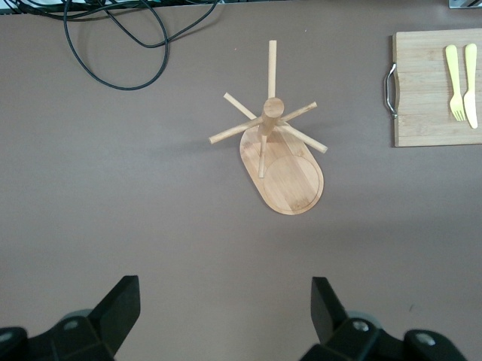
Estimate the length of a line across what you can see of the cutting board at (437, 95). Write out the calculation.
Physical span ≈ 23.8 cm
Edges: (437, 31), (438, 145)
Span in pixels = √((438 − 437)² + (145 − 31)²) = 114 px
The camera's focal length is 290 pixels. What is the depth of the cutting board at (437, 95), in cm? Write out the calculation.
Distance = focal length × physical span / span in pixels = 290 × 23.8 / 114 = 60.5 cm
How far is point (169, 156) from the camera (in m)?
0.64
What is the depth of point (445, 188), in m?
0.63
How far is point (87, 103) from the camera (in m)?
0.63
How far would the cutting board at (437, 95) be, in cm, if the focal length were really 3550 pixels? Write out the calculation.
Distance = focal length × physical span / span in pixels = 3550 × 23.8 / 114 = 741.1 cm
